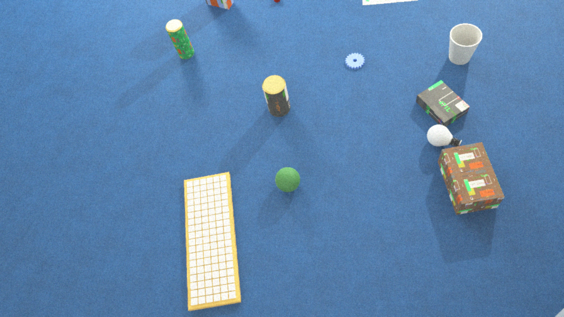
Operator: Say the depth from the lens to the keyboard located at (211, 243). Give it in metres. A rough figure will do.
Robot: 1.2 m.
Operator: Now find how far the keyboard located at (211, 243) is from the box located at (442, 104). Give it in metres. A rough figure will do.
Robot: 0.7 m.
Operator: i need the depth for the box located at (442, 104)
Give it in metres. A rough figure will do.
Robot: 1.3 m.
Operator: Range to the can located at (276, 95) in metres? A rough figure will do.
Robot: 1.3 m.
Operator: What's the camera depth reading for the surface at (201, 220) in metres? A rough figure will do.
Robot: 1.2 m.
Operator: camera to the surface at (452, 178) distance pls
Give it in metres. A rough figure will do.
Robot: 1.1 m.
